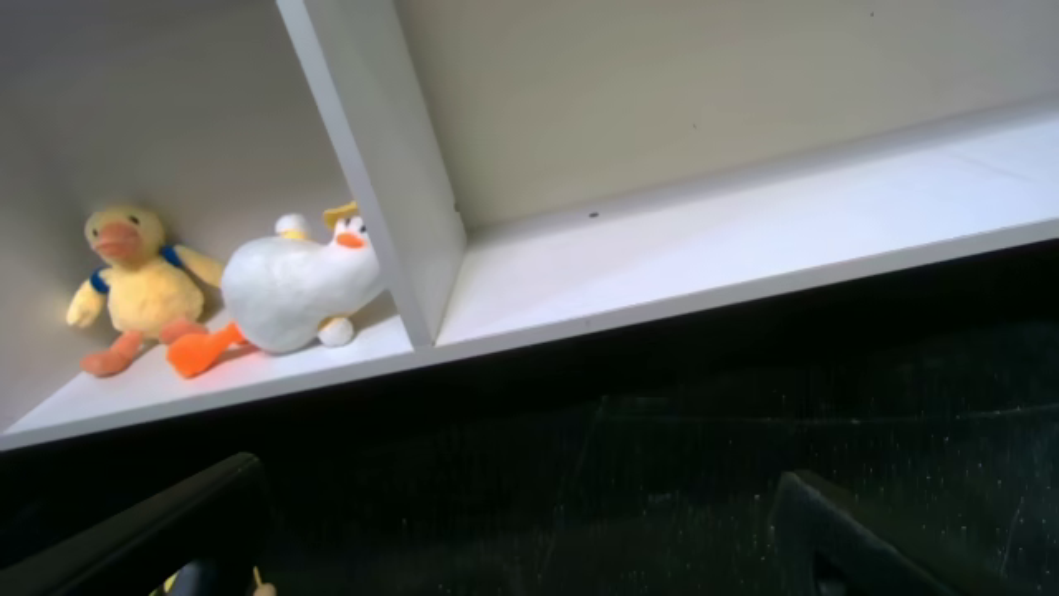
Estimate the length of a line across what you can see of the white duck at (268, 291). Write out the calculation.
Physical span: about 7.5 cm
Opposite edges: (258, 238), (281, 352)
Span in the image = sqrt((281 - 258)^2 + (352 - 238)^2) = 116 px
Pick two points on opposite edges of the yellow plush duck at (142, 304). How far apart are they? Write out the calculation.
Physical span: about 11.5 cm
Opposite edges: (130, 362), (160, 218)
Span in the image = sqrt((160 - 130)^2 + (362 - 218)^2) = 147 px
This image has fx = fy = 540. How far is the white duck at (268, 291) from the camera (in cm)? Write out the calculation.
Depth = focal length * physical span / span in the image = 540 * 7.5 / 116 = 34.9 cm
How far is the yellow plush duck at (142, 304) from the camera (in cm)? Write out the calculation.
Depth = focal length * physical span / span in the image = 540 * 11.5 / 147 = 42.2 cm
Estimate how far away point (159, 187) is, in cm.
42.9
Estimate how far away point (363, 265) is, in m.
0.34
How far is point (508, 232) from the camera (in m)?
0.46
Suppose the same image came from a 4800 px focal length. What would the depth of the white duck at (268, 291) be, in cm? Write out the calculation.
Depth = focal length * physical span / span in the image = 4800 * 7.5 / 116 = 310.3 cm
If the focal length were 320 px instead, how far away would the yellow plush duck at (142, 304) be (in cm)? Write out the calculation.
Depth = focal length * physical span / span in the image = 320 * 11.5 / 147 = 25.0 cm
